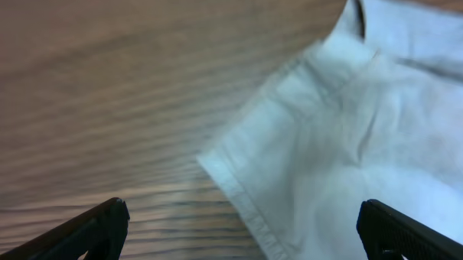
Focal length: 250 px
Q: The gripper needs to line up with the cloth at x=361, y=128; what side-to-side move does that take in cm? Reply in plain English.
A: 8.2 centimeters to the right to line up with the cloth.
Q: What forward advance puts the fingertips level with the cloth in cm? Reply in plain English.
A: Something like 8.3 centimeters.
